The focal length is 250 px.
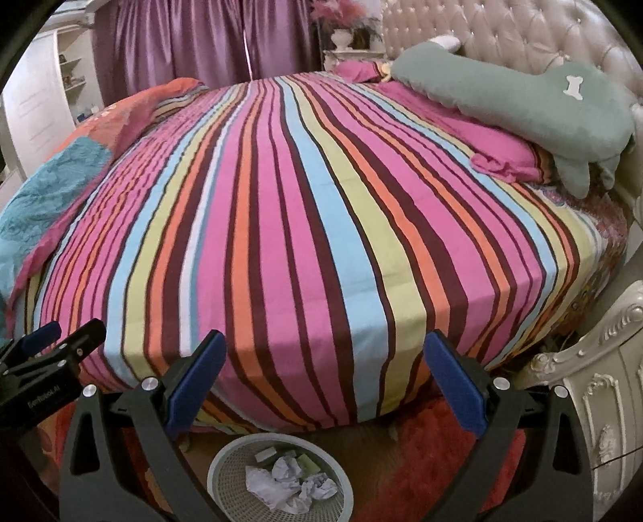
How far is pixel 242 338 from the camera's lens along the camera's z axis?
19.1cm

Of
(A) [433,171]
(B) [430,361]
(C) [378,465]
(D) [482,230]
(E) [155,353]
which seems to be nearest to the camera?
(B) [430,361]

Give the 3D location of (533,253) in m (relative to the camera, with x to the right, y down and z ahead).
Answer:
(0.254, -0.012, 0.222)

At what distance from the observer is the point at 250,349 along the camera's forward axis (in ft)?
0.616

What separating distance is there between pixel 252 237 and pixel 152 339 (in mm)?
150

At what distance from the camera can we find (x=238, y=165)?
1.192 feet

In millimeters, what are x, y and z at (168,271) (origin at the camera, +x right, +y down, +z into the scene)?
(-171, 9, 228)

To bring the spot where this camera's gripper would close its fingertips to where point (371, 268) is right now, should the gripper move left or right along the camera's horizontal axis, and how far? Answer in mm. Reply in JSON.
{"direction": "right", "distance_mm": 40}

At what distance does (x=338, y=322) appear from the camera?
0.198m

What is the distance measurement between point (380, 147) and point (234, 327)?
0.353 metres

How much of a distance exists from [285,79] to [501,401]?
1452 millimetres

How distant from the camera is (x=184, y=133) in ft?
1.744

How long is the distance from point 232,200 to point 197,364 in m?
0.261

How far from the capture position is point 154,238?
0.264 meters

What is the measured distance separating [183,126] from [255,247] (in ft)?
2.161

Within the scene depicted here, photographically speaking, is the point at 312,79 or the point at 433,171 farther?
the point at 312,79

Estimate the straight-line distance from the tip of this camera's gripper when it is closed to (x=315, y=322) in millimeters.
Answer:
70

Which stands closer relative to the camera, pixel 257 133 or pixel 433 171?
pixel 433 171

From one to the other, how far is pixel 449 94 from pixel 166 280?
634 millimetres

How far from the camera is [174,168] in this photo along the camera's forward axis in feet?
1.286

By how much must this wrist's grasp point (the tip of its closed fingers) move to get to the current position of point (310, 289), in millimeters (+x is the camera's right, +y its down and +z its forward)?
(-15, -14, 84)

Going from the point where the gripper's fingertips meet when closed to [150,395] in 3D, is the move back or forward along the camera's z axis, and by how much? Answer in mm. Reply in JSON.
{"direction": "back", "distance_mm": 73}

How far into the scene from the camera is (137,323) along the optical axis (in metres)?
0.195

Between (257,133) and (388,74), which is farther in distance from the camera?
(388,74)

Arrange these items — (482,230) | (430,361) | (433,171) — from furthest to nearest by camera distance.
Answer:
(433,171) > (482,230) > (430,361)

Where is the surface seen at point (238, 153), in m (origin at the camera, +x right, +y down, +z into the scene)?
(-0.158, -0.197, 0.393)

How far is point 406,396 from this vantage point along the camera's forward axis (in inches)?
12.14
